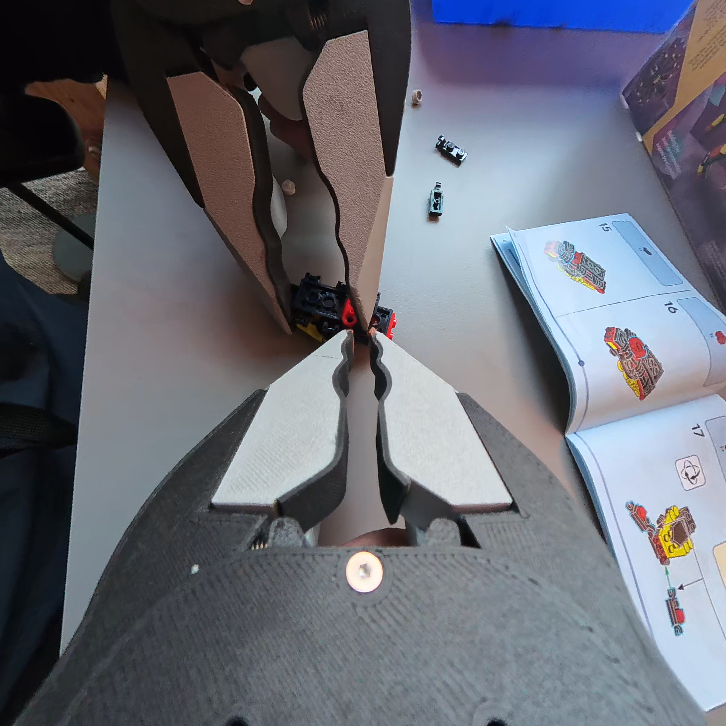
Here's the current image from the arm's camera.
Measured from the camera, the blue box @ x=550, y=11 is 0.232 metres away.
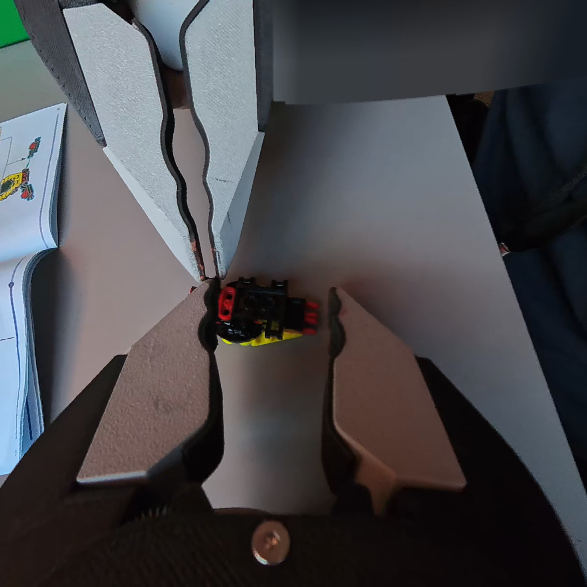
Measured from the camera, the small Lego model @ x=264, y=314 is 0.145 metres away.
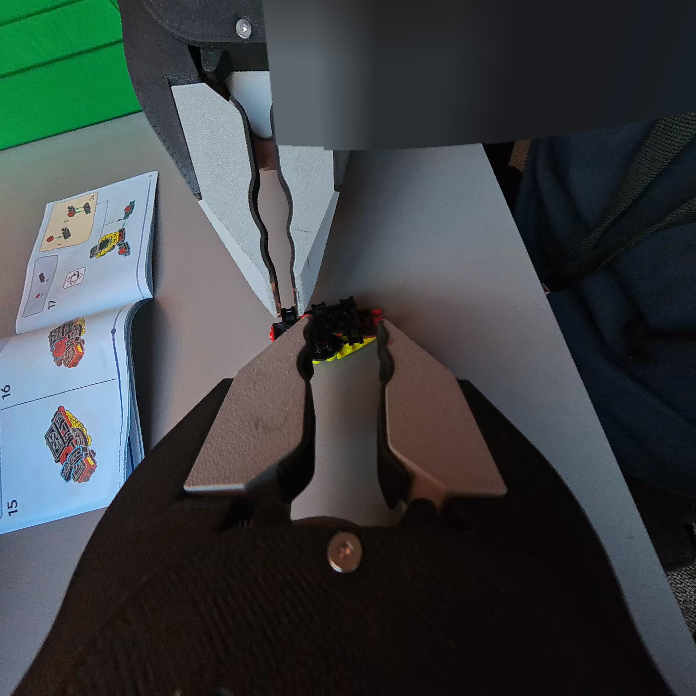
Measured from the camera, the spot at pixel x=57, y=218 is 0.251 metres away.
